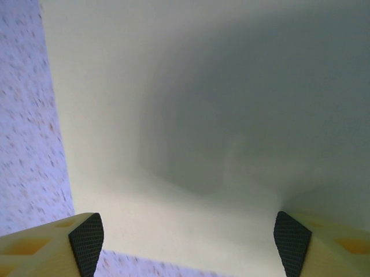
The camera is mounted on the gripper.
Based on this photo, what's the distance between pixel 325,267 and the sheet at 173,87?
(A) 0.141 m (B) 0.088 m (C) 0.361 m (D) 0.225 m
(B)

Measure the straight-line distance from pixel 256,106 to pixel 90,86.
(A) 0.091 m (B) 0.173 m
(A)

Pixel 218,91 vs pixel 325,267: is the first one nearer the camera?
(A) No (B) Yes
(A)

Guess how far the sheet at 173,87 is from the lens.
(A) 0.184 m (B) 0.107 m
(B)

How far off is pixel 90,86 from whoever took this picture?
(A) 0.032 m (B) 0.064 m (C) 0.128 m
(C)

Estimate the camera's range to pixel 122,138.
(A) 0.064 m (B) 0.124 m
(B)

